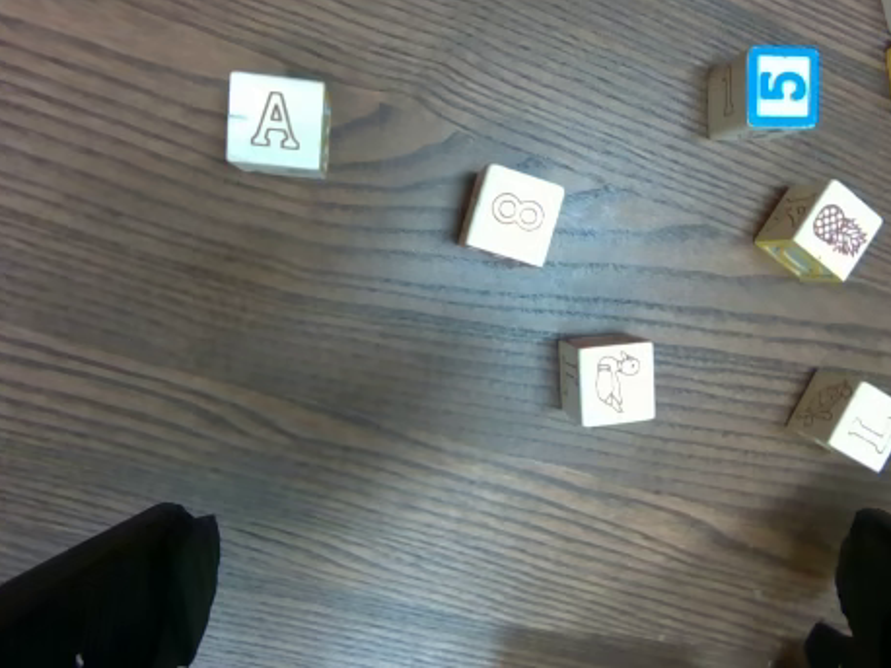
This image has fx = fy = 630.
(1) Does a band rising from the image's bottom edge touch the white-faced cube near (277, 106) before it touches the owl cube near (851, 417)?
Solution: no
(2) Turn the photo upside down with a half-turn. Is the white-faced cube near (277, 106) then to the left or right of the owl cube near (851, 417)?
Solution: right
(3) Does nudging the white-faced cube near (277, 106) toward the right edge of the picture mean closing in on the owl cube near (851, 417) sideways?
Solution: yes
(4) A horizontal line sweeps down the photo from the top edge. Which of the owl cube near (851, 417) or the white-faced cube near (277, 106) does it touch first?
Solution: the white-faced cube
